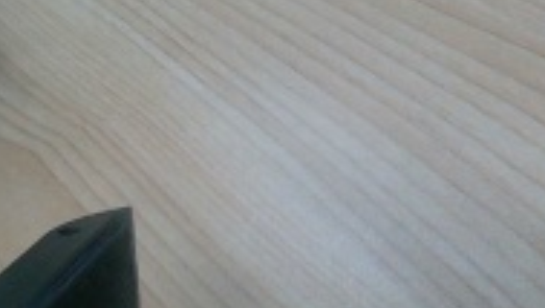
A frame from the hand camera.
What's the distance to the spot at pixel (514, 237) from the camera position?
About 12.9cm
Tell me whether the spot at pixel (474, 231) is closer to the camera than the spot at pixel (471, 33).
Yes
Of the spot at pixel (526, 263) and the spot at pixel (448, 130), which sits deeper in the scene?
The spot at pixel (448, 130)
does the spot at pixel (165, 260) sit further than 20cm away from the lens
No
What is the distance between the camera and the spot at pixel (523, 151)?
About 14.3cm
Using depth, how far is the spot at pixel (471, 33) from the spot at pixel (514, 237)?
About 6.6cm
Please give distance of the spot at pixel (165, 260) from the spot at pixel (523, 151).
About 8.5cm
